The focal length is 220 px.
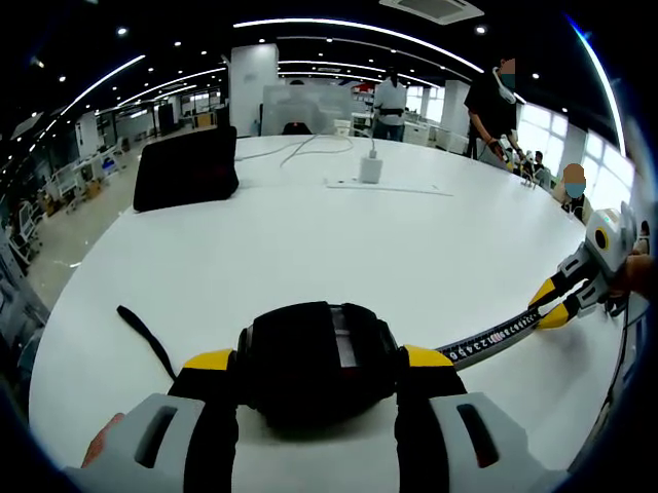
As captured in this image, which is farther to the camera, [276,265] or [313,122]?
[313,122]

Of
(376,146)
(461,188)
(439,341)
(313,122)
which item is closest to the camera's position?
(439,341)

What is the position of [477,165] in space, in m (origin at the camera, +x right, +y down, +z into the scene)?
(0.828, -0.468, 0.902)

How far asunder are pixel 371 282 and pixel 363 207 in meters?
0.171

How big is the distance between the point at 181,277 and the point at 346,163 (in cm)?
50.1

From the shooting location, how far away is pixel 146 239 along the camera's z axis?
10.84 inches

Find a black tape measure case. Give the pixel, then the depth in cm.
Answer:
(316, 358), 7.9 cm

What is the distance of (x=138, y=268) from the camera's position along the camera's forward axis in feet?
0.741

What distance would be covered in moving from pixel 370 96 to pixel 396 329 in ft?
19.342

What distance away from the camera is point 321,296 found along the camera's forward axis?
213mm

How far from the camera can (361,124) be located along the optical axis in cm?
306.0

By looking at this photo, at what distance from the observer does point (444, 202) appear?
41.7 centimetres

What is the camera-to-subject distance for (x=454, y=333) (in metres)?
0.177

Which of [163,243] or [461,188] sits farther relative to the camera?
[461,188]

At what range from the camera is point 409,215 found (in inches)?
13.94

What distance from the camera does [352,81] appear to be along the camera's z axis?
4.607 m

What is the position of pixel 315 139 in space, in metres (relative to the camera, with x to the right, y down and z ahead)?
(-0.042, -0.488, 0.855)

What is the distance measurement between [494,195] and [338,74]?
6.046m
